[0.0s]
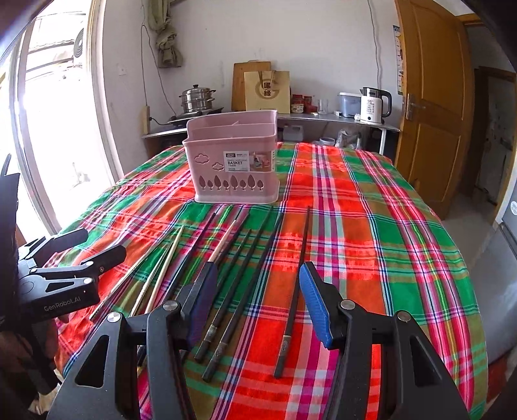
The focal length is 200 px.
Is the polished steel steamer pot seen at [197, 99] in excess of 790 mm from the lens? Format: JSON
{"answer": true}
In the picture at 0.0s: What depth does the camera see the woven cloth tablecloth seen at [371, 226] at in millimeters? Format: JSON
{"answer_mm": 251}
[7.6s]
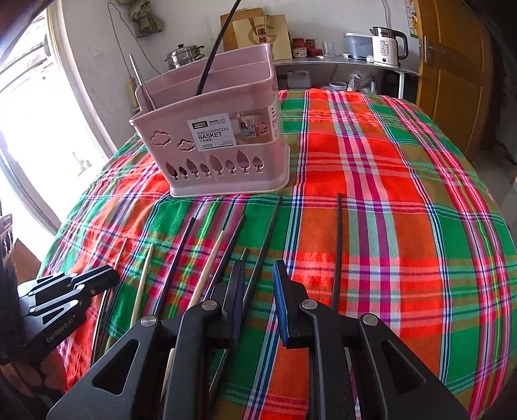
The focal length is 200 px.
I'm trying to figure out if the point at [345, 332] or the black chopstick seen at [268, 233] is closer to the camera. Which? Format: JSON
{"answer": "point at [345, 332]"}
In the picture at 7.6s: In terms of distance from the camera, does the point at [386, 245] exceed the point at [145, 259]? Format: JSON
{"answer": false}
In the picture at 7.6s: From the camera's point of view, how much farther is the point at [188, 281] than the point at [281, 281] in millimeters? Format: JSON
{"answer_mm": 55}
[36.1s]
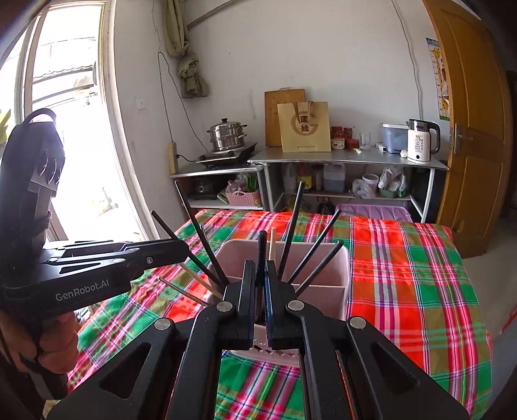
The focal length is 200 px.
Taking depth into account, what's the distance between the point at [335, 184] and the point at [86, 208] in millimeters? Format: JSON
{"answer_mm": 3972}
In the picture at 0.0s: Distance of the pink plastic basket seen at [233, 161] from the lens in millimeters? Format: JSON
{"answer_mm": 291}
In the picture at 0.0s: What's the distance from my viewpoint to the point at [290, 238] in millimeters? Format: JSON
{"answer_mm": 250}
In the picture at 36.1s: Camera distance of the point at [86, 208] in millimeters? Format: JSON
{"answer_mm": 2693}
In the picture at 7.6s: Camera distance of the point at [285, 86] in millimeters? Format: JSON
{"answer_mm": 1169}
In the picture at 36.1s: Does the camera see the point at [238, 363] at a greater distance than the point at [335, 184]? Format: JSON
{"answer": false}
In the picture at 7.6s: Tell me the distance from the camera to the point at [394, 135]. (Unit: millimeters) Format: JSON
{"answer_mm": 233}
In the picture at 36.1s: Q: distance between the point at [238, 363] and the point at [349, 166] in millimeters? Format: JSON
{"answer_mm": 1418}
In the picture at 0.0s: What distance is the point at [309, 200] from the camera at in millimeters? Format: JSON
{"answer_mm": 318}
